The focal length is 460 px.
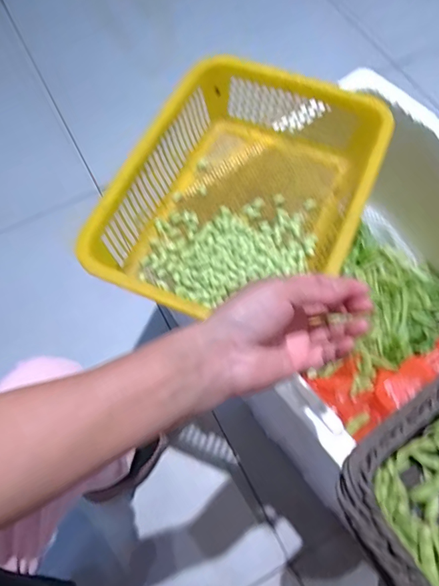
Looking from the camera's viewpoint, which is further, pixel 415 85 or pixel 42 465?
pixel 415 85

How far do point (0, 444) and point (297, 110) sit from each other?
533mm

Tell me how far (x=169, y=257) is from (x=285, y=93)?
0.887 feet

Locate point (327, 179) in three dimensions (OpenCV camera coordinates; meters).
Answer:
(0.147, -0.155, 0.622)

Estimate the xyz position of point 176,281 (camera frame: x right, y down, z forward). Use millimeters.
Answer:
(-52, -14, 548)

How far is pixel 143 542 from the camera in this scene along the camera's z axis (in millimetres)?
712

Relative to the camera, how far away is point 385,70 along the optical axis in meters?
1.179

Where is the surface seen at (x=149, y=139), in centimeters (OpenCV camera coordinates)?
(-8.3, -18.2, 53.8)

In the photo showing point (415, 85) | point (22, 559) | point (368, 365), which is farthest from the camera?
point (415, 85)

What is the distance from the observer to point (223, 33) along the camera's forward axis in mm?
1608

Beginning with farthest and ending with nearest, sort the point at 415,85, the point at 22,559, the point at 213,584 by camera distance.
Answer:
the point at 415,85, the point at 213,584, the point at 22,559

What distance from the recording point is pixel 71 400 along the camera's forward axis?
0.299 metres

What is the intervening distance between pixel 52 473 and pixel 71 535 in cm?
49.8

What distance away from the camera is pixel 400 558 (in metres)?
0.353

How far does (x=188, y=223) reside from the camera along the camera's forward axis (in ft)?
1.918

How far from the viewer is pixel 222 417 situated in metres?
0.774

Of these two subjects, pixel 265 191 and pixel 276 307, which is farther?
pixel 265 191

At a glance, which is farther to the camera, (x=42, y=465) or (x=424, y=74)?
(x=424, y=74)

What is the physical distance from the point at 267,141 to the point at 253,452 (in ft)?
1.608

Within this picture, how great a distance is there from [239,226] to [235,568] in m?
0.517

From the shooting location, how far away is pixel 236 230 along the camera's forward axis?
0.572 m

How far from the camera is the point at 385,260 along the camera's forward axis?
2.652ft

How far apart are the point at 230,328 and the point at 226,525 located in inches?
21.53
